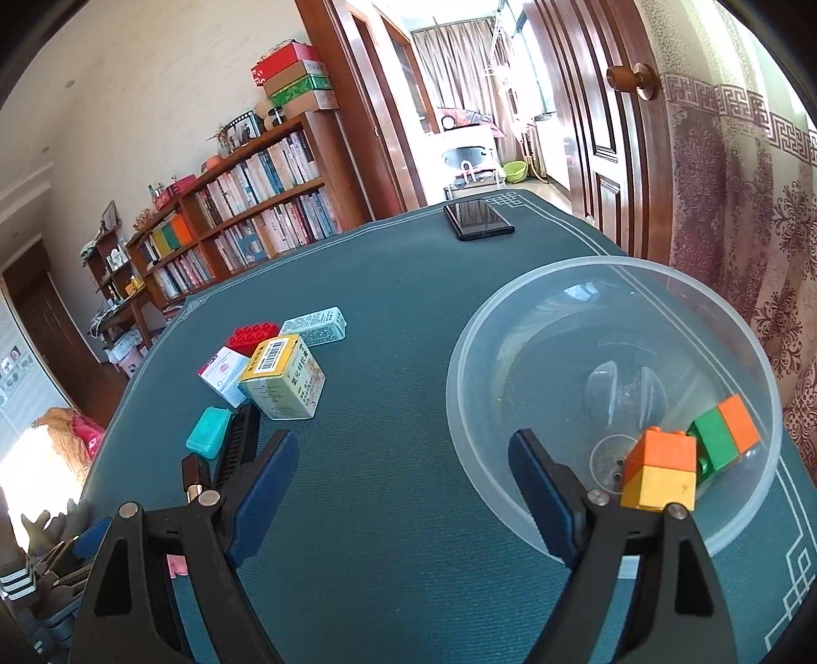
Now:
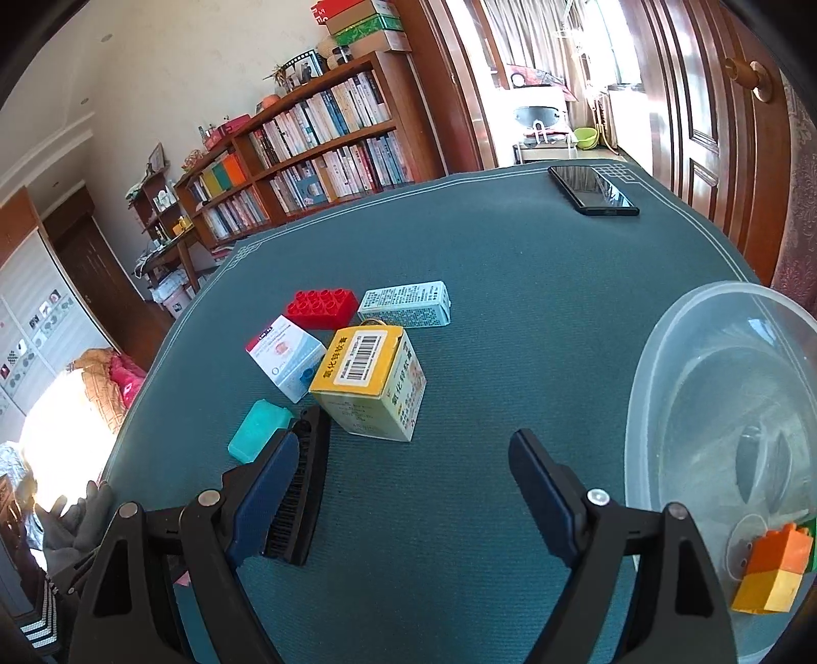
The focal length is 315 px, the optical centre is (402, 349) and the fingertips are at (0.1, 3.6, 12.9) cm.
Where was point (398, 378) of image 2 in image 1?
[296, 367]
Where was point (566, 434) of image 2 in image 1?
[418, 398]
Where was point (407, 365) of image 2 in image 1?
[304, 360]
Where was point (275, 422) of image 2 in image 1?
[220, 419]
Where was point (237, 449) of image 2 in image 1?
[193, 442]
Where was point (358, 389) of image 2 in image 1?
[268, 373]
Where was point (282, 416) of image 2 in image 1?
[225, 414]
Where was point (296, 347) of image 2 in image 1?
[234, 365]
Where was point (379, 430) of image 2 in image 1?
[290, 410]
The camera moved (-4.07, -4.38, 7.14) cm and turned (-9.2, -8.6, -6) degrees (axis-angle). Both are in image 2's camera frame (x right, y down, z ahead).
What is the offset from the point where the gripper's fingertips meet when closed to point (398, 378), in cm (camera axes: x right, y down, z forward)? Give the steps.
In image 1: (296, 367)
Lens distortion: small
With the camera's turn undone = (296, 367) rotated by (9.2, 8.6, 6) degrees = (347, 308)
Shift in y = 308 - 378 = -70 px
Pixels from centre = 308 - 349 = -41 px
Depth = (focal length * move down - pixels from centre * move ahead) / shift = (315 * (-4.38) - (-41) * 7.14) / (-70) = (-1379.7 - (-292.74)) / (-70) = -1086.96 / (-70) = 15.5 cm
Right of the camera = (x - centre x) * depth / focal length = (398 - 402) * 15.5 / 315 = -0.2 cm
Down from the camera = (y - centre y) * depth / focal length = (378 - 349) * 15.5 / 315 = 1.4 cm
From the fingertips = (right, down, depth) - fingertips = (-0.2, 1.4, 15.5) - (0.1, 3.6, 12.9) = (-0.3, -2.2, 2.6) cm
Between the fingers? no
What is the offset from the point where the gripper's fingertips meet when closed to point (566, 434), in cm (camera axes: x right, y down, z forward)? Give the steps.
In image 1: (418, 398)
Lens distortion: too large to triangulate
Depth by eye ≈ 14.5 cm
Right of the camera ≈ 8.6 cm
Down from the camera ≈ 4.4 cm
From the fingertips = (right, down, depth) - fingertips = (8.6, 4.4, 14.5) - (0.1, 3.6, 12.9) = (8.5, 0.8, 1.6) cm
Between the fingers? no
